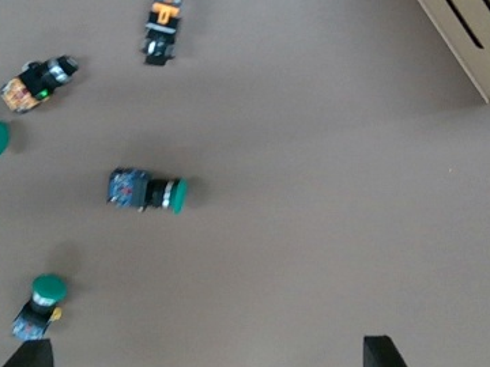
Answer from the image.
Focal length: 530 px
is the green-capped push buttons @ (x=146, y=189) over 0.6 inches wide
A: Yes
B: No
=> A
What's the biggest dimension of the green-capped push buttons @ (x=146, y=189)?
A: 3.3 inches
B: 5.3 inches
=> A
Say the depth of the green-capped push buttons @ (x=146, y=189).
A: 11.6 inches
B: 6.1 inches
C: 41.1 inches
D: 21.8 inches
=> D
